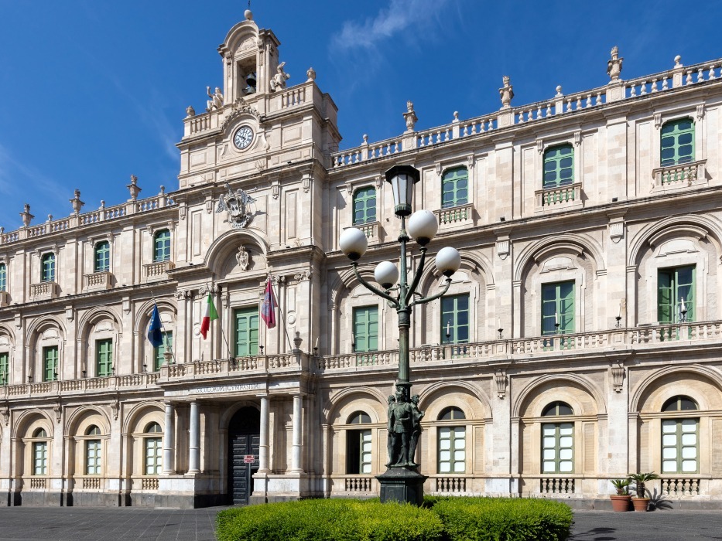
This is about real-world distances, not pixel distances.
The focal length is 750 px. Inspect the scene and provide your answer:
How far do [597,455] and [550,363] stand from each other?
11.3ft

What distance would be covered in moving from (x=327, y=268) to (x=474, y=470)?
10235 millimetres

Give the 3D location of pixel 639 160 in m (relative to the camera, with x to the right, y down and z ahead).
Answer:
(9.94, -3.94, 27.02)

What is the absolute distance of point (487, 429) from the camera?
2740cm

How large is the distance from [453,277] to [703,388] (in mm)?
9841

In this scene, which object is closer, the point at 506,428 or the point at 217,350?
the point at 506,428

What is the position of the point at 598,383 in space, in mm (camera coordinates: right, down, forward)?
(8171, 3904, 25983)

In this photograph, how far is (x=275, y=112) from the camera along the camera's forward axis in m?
33.0

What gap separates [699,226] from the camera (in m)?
25.7

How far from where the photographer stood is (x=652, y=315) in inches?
1022

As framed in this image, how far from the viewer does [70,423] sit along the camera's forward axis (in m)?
36.7

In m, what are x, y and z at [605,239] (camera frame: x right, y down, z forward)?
(8.76, -1.10, 27.07)

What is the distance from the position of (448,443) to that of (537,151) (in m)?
11.7

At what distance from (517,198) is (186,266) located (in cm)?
1490

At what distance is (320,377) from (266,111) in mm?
12246

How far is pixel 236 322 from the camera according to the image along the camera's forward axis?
109 feet

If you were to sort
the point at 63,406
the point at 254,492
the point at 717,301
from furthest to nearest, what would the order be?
the point at 63,406
the point at 254,492
the point at 717,301

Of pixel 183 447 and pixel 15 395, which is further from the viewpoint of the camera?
pixel 15 395

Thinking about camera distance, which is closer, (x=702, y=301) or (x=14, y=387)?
(x=702, y=301)

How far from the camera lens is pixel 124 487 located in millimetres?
34468

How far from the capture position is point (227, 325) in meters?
32.8

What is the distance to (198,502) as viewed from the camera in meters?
30.9

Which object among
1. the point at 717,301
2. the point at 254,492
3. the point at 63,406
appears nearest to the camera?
the point at 717,301
